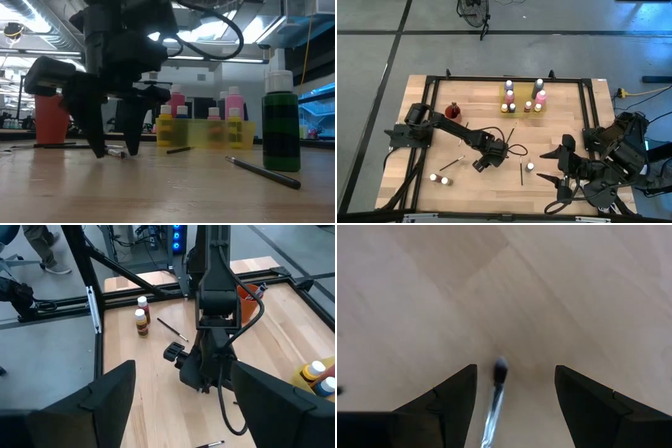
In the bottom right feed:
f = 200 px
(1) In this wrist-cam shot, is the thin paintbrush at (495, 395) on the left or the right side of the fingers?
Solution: Left for the thin paintbrush at (495, 395).
